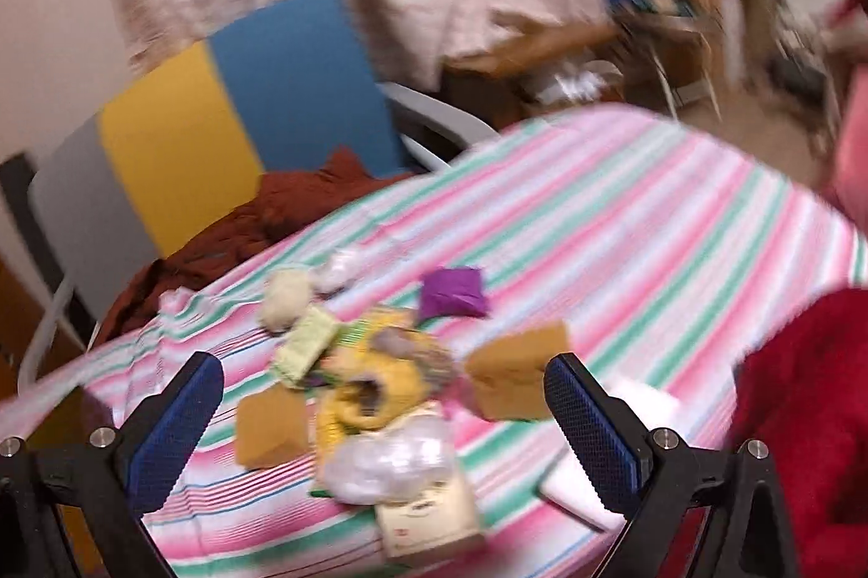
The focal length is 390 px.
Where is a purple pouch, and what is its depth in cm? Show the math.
Pixel: (452, 293)
Endpoints: (419, 296), (483, 291)
Apparent size = √((483 - 419)² + (296 - 291)²) = 64 px
Actual size ≈ 5.7 cm
Distance from the camera = focal length · actual size / apparent size = 390 · 5.7 / 64 = 34.7 cm
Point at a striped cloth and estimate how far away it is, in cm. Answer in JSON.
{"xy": [619, 222], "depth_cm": 34.9}
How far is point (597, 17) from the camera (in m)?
1.19
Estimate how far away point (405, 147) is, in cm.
106.6
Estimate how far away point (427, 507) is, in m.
0.17
